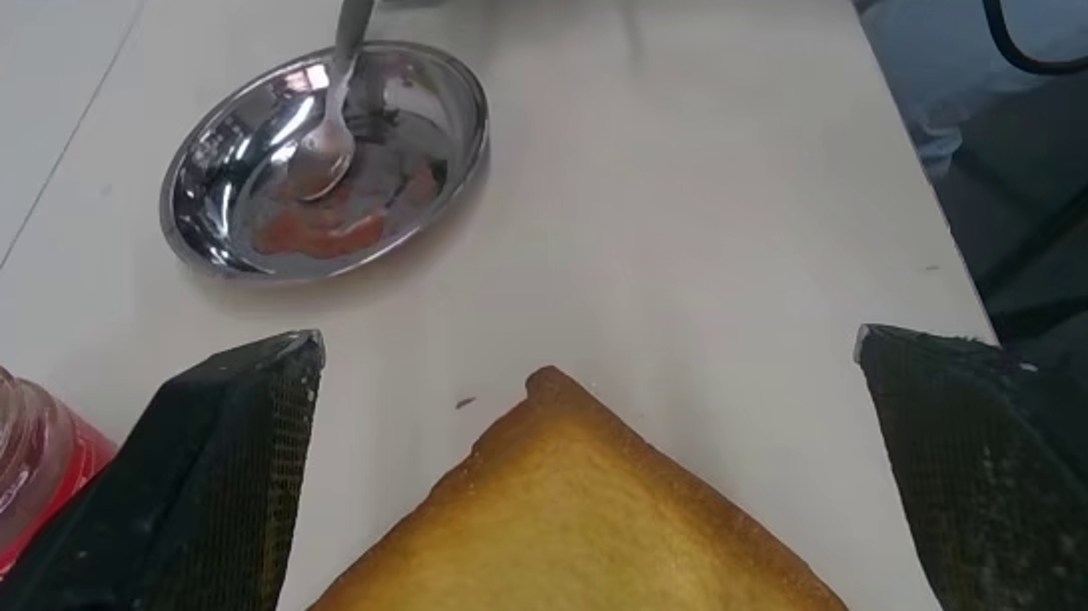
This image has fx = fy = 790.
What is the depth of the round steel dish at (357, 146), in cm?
31.5
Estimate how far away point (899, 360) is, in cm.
9.0
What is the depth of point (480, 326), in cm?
27.5
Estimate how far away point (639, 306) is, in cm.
26.7
